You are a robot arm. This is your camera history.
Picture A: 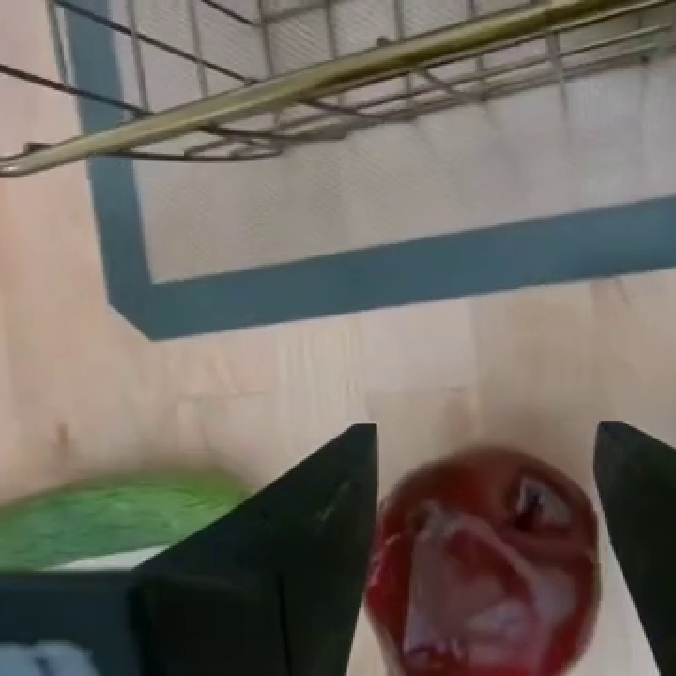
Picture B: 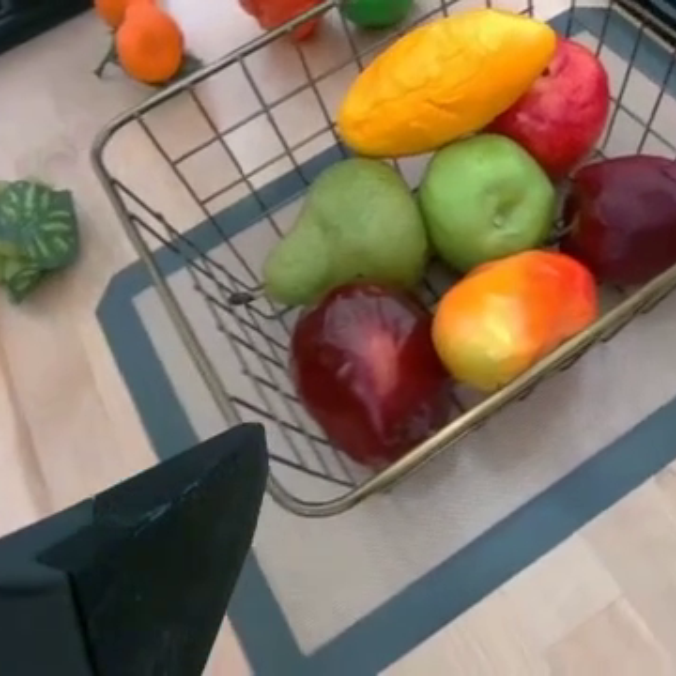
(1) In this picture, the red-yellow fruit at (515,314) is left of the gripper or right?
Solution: Right.
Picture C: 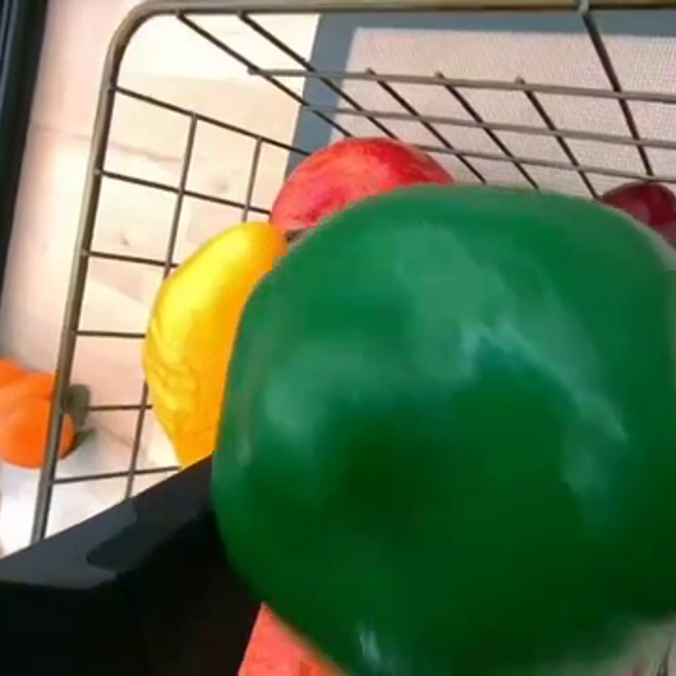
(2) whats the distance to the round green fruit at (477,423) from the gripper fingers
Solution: 1.9 inches.
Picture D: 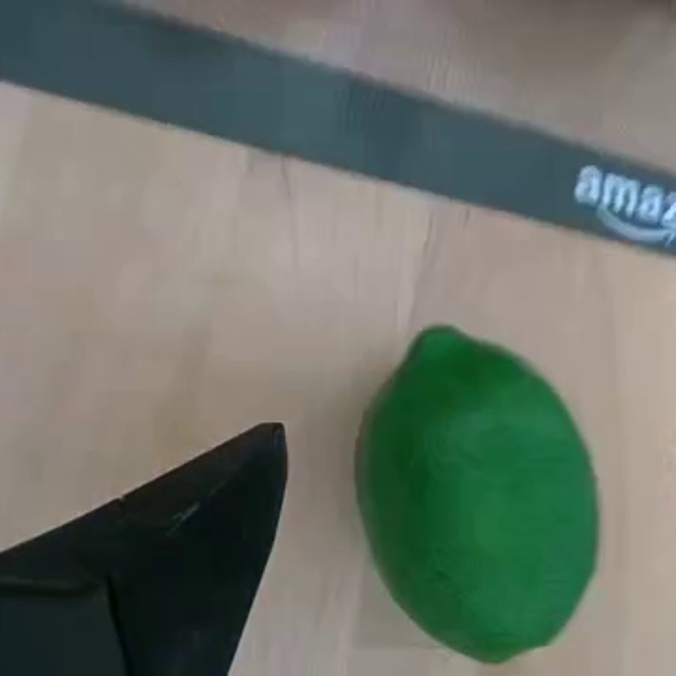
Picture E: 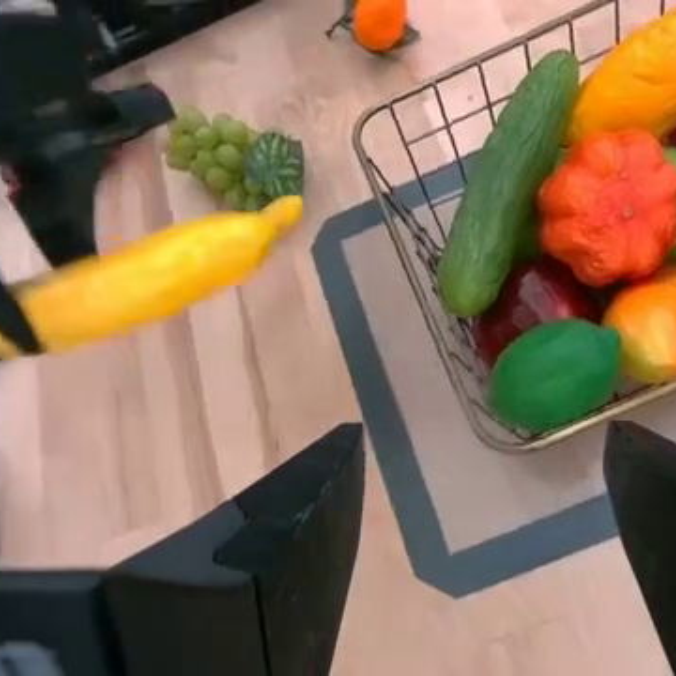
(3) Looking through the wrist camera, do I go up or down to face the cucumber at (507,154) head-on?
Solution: Up.
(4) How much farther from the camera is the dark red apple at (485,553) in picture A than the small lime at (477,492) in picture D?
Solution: 2.5 inches.
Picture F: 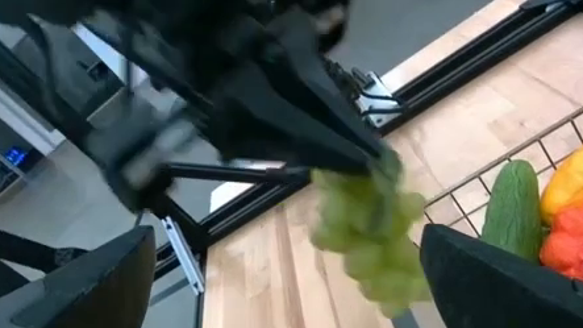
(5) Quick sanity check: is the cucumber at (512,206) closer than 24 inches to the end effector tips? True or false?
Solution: True.
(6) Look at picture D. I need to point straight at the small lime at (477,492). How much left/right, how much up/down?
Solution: 0.0 inches left, then 0.3 inches down.
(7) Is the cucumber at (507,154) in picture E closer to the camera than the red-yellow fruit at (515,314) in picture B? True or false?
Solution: False.
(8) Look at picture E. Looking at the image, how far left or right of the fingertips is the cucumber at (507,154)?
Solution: 1.4 inches right.
